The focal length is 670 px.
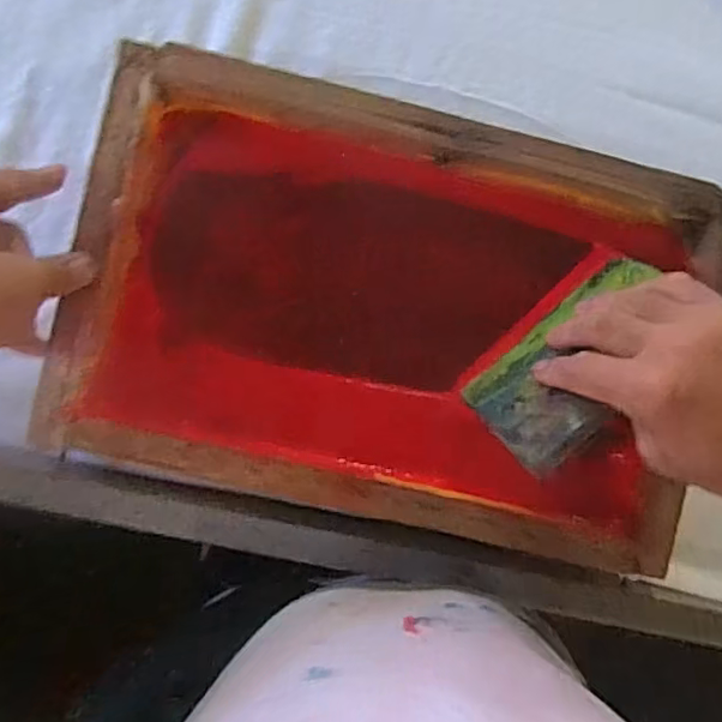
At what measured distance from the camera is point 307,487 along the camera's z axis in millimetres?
437

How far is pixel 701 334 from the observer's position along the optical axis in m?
0.324

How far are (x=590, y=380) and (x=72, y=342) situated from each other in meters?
0.316

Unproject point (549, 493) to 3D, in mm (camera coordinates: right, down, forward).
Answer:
(127, 85, 434)

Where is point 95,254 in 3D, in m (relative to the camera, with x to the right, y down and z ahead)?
(-0.163, -0.069, 0.431)

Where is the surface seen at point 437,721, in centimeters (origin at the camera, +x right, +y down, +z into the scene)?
(3.7, 16.3, 31.4)

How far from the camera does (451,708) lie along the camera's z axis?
322mm

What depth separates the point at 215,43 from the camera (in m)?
0.453

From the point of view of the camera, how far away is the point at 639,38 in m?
0.449

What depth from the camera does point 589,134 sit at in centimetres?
45.3

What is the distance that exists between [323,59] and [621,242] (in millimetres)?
241

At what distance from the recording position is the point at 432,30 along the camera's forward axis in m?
0.450

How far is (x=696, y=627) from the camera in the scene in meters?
0.488

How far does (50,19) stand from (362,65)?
8.30 inches

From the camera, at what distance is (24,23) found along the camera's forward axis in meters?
0.457

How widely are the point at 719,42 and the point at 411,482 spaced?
0.381 meters
